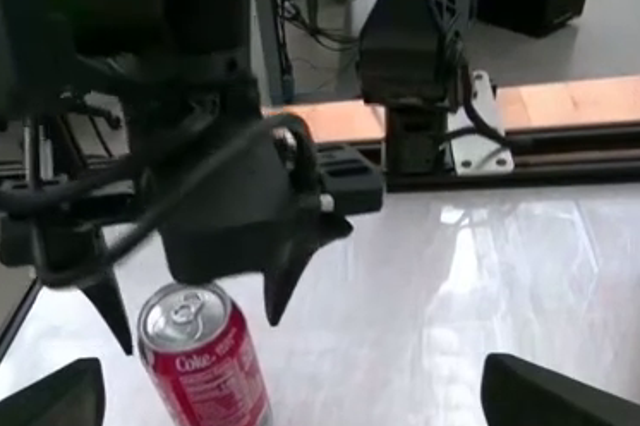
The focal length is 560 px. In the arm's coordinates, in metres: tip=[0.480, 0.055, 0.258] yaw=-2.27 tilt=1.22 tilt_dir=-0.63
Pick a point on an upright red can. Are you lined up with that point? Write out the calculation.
Upright red can: pixel (201, 389)
Spot straight below the gripper: below the image
Offset right in the image ~ -0.059 m
Offset up in the image ~ 0.126 m
Image right, in the arm's axes = (cos(yaw), sin(yaw)) = (cos(-2.27), sin(-2.27)) = (-0.644, -0.765)
Image up, in the arm's axes = (-sin(yaw), cos(yaw)) = (0.765, -0.644)
Move = offset right * image right + offset up * image up = -0.059 * (-0.644, -0.765) + 0.126 * (0.765, -0.644) = (0.134, -0.036) m
Goal = tip + move = (0.480, 0.055) + (0.134, -0.036) = (0.614, 0.019) m
Length of the move = sqrt(0.134**2 + (-0.036)**2) = 0.139 m
Lined up (within 0.02 m)? 0.139 >= 0.02, so no
